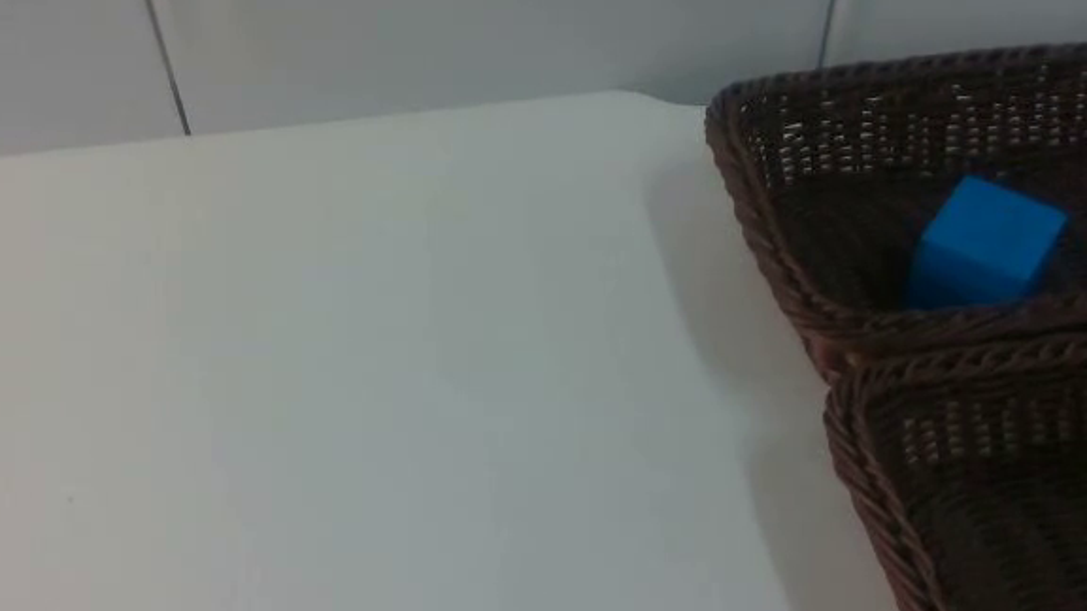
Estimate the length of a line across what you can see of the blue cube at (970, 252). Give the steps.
Actual size ≈ 5.3 cm
Opposite edges: (922, 233), (1039, 280)
Size in pixels = √((1039 - 922)² + (280 - 233)²) = 126 px
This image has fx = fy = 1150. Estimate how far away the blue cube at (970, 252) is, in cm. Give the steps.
Distance = focal length · actual size / size in pixels = 1150 · 5.3 / 126 = 48.4 cm
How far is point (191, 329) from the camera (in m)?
0.596
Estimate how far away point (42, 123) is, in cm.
68.6
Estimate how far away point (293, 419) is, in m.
0.552
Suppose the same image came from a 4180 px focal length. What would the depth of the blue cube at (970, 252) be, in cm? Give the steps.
Distance = focal length · actual size / size in pixels = 4180 · 5.3 / 126 = 175.8 cm
